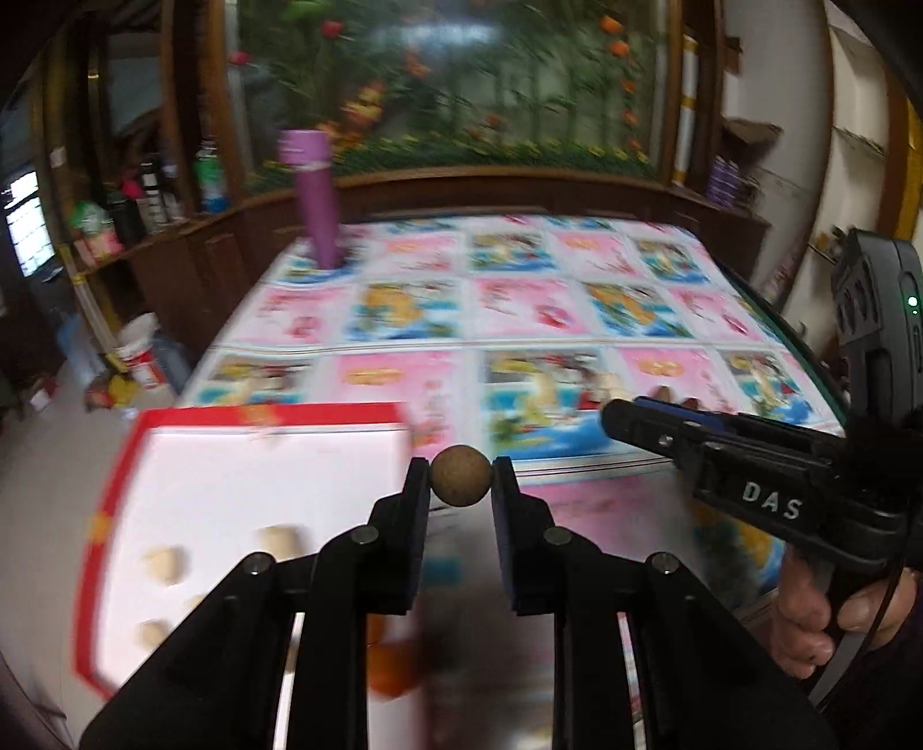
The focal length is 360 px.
Prompt: Of the purple bottle at (314, 195) and the orange fruit at (392, 669), is the orange fruit at (392, 669) the one that isn't nearer the camera?
Response: No.

Prompt: Reading the image from left to right, which do you come to first, the wooden-framed aquarium or the purple bottle at (314, 195)?
Response: The purple bottle.

Prompt: Which half of the photo would you search to find the purple bottle at (314, 195), right or left?
Response: Left.

Prompt: Were both items moved onto the same ray from the camera without changing their distances, which would be the occluded one, the small round brown fruit at (461, 483) or the wooden-framed aquarium?
Response: The wooden-framed aquarium.

